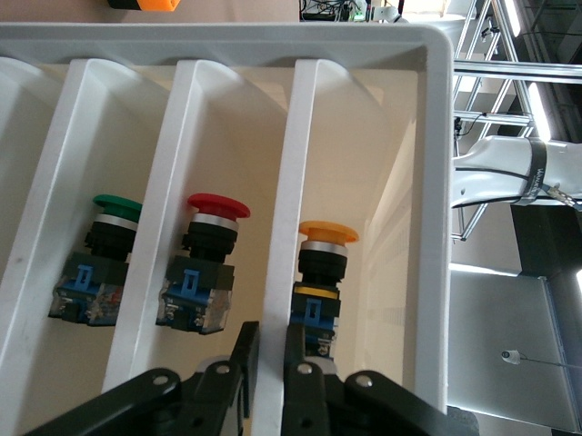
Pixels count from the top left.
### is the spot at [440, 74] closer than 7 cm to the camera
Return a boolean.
False

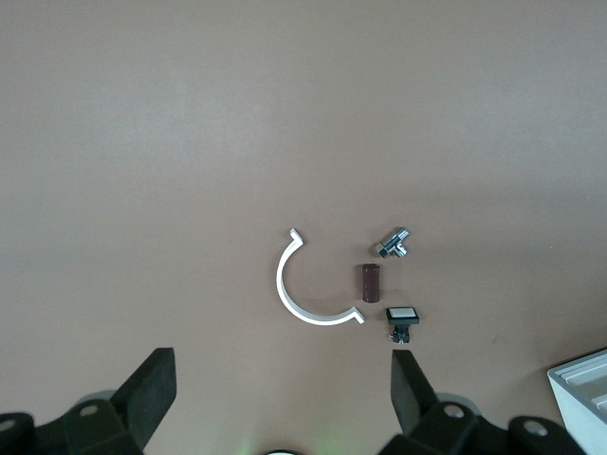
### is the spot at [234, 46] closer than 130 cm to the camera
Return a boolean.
True

